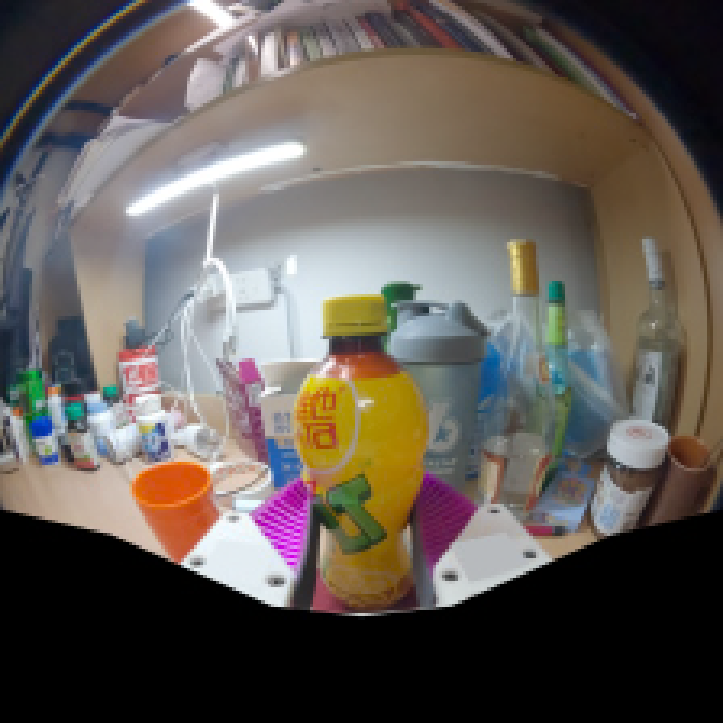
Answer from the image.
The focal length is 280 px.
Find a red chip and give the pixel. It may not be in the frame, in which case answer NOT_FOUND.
NOT_FOUND
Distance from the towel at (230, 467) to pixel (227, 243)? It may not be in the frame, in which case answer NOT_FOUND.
NOT_FOUND
What's the z-distance of the orange cup at (172, 505) from the camera? It may not be in the frame, in which case answer NOT_FOUND.
14 centimetres from the camera.
